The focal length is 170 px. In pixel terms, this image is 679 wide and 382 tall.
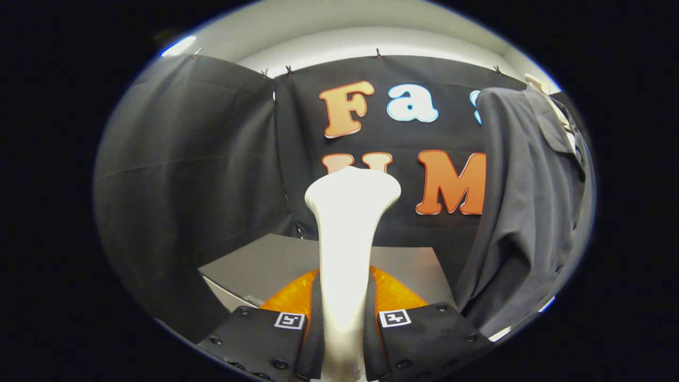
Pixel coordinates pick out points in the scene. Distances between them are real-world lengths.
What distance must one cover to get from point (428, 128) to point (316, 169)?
60.6cm

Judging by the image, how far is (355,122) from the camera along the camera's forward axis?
0.767m

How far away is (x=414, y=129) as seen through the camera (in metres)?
0.690

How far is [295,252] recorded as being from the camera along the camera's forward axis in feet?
1.474

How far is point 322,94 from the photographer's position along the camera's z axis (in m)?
0.785

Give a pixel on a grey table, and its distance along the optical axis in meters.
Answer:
[265, 260], 0.395 meters

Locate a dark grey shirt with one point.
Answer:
(525, 212)

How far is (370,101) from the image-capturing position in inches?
28.53

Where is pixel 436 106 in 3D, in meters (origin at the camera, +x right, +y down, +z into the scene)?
(0.441, -0.498, 0.627)

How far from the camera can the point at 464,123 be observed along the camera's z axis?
595mm

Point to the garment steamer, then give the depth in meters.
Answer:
(347, 249), 0.124 meters

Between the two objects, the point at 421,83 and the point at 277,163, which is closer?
the point at 421,83

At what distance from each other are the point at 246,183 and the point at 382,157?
651 millimetres

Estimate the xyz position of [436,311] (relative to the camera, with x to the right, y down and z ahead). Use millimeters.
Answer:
(47, 67, 61)

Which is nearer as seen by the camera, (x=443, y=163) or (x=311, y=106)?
(x=443, y=163)

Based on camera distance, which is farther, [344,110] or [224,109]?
[344,110]

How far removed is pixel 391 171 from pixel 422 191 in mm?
177

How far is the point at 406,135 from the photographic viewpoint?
2.319ft

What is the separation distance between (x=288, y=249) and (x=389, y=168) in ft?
1.870

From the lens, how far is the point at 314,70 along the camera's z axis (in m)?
0.770
